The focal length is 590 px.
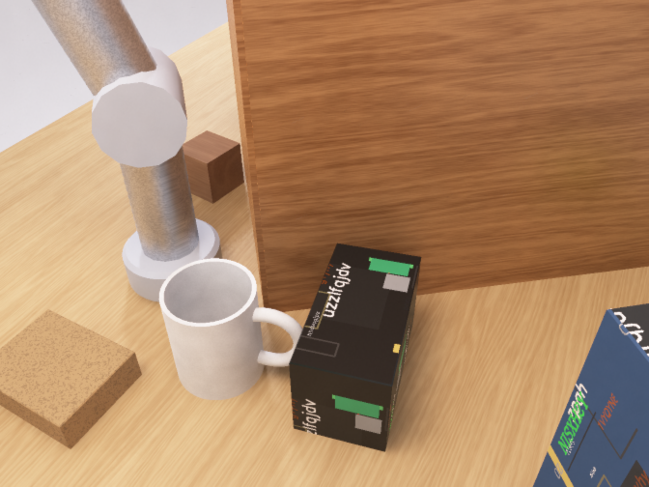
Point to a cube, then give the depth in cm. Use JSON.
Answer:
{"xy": [212, 165], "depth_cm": 60.1}

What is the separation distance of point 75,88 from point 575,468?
104.12 inches

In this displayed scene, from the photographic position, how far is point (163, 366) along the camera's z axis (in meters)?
0.455

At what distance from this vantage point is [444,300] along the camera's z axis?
511 mm

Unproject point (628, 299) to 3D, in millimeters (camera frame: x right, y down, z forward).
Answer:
(251, 46, 513)

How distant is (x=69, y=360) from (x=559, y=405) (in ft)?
1.160

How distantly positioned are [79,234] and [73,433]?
24.6 cm

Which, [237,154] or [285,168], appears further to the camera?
[237,154]

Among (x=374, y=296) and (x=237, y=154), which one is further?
(x=237, y=154)

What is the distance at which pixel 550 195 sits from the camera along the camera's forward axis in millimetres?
471

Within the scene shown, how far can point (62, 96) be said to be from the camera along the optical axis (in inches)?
95.94

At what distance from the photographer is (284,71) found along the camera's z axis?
1.209 feet

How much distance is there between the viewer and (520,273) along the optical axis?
1.711ft

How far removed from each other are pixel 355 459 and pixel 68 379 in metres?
0.209

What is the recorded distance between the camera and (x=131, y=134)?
409 mm

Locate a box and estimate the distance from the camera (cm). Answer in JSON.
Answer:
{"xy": [58, 376], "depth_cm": 41.4}

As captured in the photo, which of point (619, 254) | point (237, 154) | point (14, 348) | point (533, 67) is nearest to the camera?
point (533, 67)

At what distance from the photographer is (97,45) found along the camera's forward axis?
37.7 centimetres

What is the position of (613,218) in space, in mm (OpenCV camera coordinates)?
(233, -20, 499)

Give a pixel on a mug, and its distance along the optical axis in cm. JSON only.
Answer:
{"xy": [227, 342], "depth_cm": 39.7}
